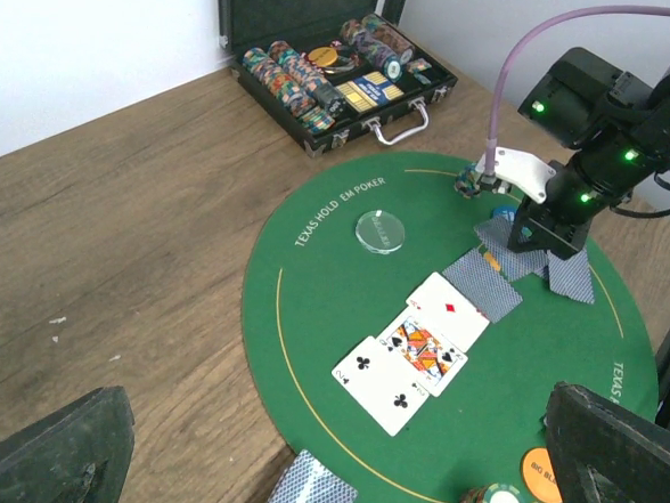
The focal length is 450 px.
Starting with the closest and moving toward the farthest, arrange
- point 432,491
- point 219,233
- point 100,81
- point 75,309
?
point 432,491
point 75,309
point 219,233
point 100,81

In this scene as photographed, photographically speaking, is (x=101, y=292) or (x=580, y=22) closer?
(x=101, y=292)

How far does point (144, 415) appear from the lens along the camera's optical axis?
40.1 cm

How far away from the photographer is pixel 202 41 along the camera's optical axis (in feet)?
2.059

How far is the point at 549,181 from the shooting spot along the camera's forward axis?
453mm

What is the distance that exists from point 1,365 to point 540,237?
20.83 inches

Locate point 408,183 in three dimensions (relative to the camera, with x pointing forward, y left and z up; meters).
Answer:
(0.613, -0.101, 0.094)

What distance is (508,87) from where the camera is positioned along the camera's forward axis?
0.803 metres

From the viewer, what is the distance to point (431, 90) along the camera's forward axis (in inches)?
27.00

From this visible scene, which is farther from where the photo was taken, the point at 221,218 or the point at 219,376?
the point at 221,218

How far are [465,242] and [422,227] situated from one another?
0.059 m

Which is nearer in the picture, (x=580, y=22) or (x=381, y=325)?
(x=381, y=325)

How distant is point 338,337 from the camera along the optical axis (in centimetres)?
47.2

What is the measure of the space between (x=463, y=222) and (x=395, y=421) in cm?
27.9

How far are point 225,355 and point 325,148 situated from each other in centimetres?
31.0

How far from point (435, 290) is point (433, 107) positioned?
34.2 cm

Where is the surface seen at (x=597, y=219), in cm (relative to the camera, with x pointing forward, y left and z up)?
(63.9, -38.0, 4.6)

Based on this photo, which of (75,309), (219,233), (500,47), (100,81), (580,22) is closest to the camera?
(75,309)

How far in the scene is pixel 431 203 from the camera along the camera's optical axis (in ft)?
1.965

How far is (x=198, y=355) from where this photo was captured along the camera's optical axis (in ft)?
1.441

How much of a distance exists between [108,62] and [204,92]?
5.31 inches

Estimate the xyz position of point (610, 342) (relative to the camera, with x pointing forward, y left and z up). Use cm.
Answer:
(52.6, -32.7, -10.8)

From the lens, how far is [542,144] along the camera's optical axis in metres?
0.713
